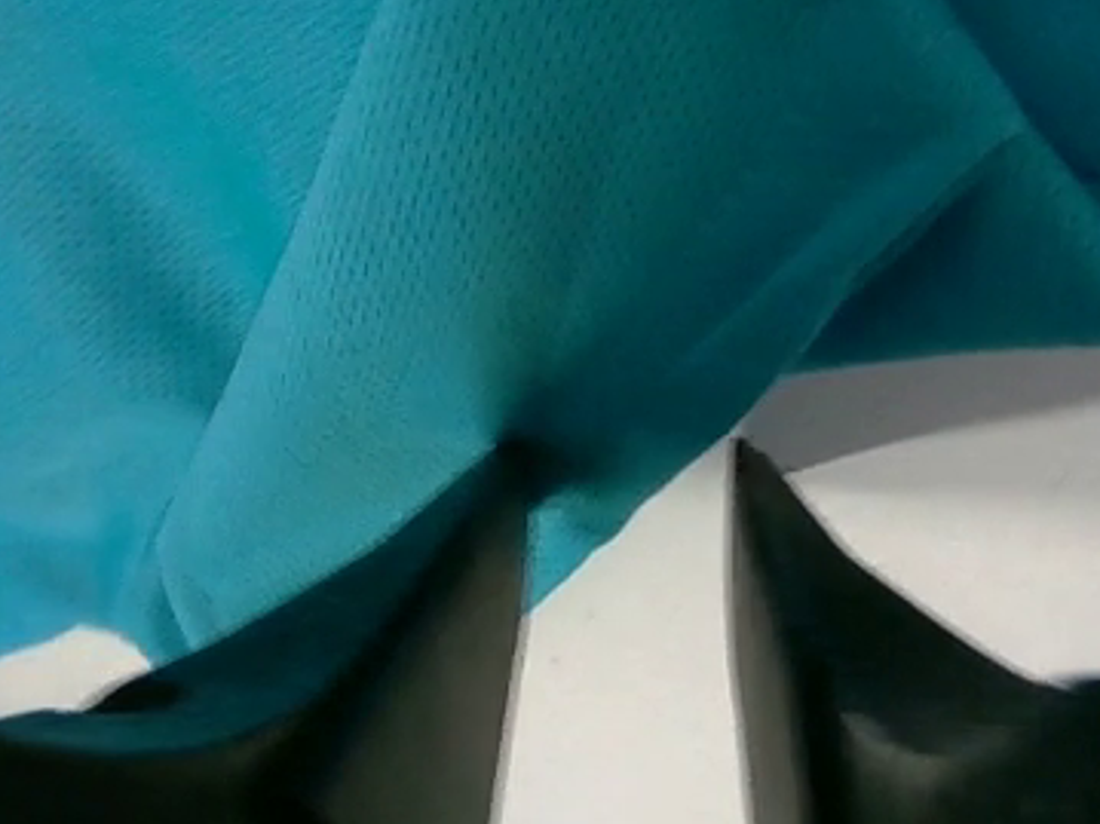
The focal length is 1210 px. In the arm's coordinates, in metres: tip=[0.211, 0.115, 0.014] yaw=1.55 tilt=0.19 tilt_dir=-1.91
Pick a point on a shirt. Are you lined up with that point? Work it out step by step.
Shirt: at (583, 93)
Going straight down, the gripper lands at: (625, 480)
Offset right in the image ≈ -0.001 m
Offset up in the image ≈ 0.060 m
Image right, in the arm's axes = (cos(yaw), sin(yaw)) = (cos(1.55), sin(1.55)) = (0.021, 1.000)
Image up, in the arm's axes = (-sin(yaw), cos(yaw)) = (-1.000, 0.021)
Move = offset right × image right + offset up × image up = -0.001 × (0.021, 1.000) + 0.060 × (-1.000, 0.021) = (-0.060, 0.000) m
New position = tip + move = (0.211, 0.115) + (-0.060, 0.000) = (0.151, 0.115) m
Length of the move = √((-0.060)² + 0.000²) = 0.060 m
Lined up (within 0.02 m)? 0.060 ≥ 0.02, so no
